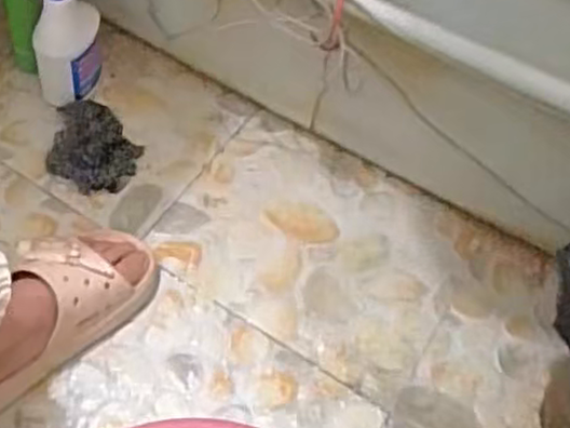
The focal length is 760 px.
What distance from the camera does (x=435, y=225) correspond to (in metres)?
0.868

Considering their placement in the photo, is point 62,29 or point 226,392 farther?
point 62,29

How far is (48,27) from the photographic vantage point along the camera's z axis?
0.799 meters

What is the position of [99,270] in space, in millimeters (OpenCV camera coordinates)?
(-177, 54, 710)

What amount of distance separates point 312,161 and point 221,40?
0.589 ft

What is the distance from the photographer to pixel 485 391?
0.760 meters

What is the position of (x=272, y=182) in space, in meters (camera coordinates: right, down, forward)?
(-0.017, -0.037, 0.872)

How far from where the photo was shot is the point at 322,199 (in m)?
0.871

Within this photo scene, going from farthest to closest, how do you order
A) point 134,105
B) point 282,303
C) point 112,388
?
point 134,105 → point 282,303 → point 112,388

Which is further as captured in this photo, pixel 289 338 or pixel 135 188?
pixel 135 188

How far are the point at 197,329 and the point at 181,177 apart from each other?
0.619 feet

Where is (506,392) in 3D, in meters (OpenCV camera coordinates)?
(0.204, 0.166, 0.759)

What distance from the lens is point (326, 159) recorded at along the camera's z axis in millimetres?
900

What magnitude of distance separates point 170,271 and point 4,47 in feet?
1.289

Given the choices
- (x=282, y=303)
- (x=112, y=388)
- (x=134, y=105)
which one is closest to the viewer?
(x=112, y=388)

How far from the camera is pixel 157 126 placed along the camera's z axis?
892 millimetres

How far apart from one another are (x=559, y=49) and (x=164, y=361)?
1.613 feet

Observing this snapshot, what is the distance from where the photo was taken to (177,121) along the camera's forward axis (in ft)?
2.949

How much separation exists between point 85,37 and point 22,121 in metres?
0.134

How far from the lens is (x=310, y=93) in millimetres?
880

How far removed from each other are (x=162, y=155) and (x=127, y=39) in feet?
0.590

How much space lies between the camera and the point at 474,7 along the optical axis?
0.767m
